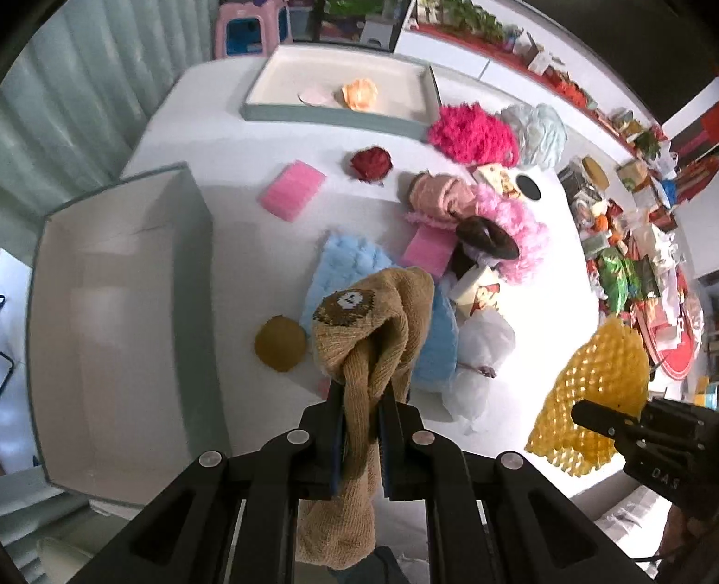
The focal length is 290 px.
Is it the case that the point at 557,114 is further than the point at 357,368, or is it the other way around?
the point at 557,114

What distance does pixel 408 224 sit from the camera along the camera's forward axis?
12.56 inches

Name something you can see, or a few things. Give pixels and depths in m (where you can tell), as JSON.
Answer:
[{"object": "grey-rimmed empty box", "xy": [123, 326], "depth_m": 0.225}, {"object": "blue fluffy cloth", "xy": [355, 261], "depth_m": 0.281}, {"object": "yellow net", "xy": [591, 390]}, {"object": "red yarn ball", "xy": [371, 163], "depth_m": 0.288}]

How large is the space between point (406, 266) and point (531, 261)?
0.144 metres

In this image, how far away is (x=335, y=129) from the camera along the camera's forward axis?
34.4 centimetres

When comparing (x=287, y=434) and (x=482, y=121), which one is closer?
(x=287, y=434)

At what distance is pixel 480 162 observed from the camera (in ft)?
1.126

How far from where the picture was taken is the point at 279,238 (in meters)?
0.287

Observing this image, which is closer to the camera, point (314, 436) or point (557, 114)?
point (314, 436)

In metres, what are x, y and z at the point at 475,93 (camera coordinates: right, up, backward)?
(0.232, 0.405, -0.442)

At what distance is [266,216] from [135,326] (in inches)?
7.34

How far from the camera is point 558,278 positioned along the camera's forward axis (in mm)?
345

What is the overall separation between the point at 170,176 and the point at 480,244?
29.1 cm

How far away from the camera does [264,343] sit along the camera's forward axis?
0.823 feet

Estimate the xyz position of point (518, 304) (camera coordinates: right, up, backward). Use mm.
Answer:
(199, -13, -318)

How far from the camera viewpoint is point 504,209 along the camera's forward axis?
0.276m

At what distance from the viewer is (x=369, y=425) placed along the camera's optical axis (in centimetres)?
8.9

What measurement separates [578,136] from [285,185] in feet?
7.650
